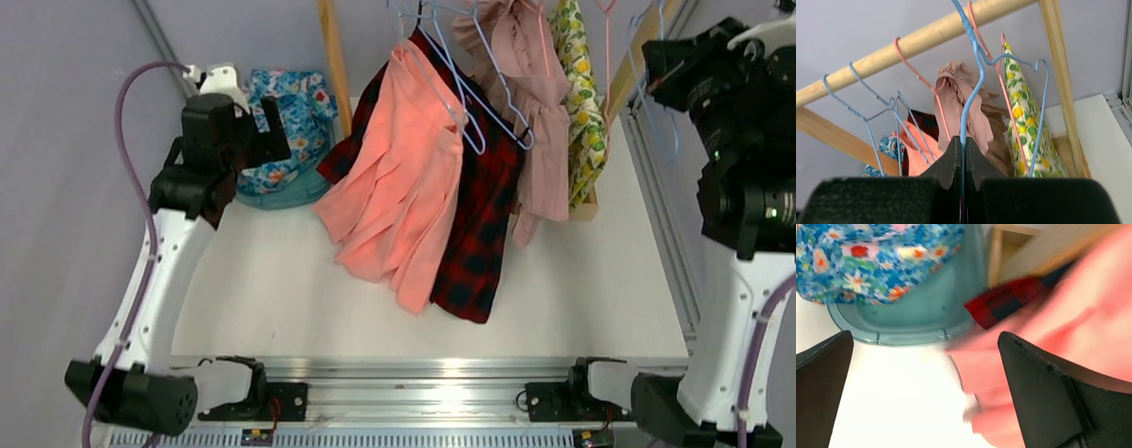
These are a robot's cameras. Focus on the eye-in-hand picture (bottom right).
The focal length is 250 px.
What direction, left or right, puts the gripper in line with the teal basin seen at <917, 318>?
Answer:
Left, I think.
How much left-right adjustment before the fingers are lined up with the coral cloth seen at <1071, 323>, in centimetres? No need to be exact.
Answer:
Close to 18cm right.
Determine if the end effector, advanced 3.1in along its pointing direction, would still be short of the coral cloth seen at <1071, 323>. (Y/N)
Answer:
Y.
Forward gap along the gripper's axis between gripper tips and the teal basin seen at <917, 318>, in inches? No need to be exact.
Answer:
7in in the pointing direction.
